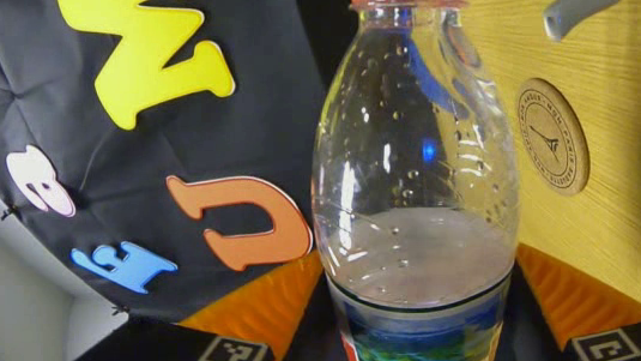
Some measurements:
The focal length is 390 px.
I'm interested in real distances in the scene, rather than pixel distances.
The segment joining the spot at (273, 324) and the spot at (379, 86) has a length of 8 centimetres.
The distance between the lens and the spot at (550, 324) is 8 centimetres.
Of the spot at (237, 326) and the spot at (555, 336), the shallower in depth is the spot at (555, 336).
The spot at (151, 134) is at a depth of 70 centimetres.
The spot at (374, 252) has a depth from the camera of 9 centimetres.
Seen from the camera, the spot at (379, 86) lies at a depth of 8 centimetres.
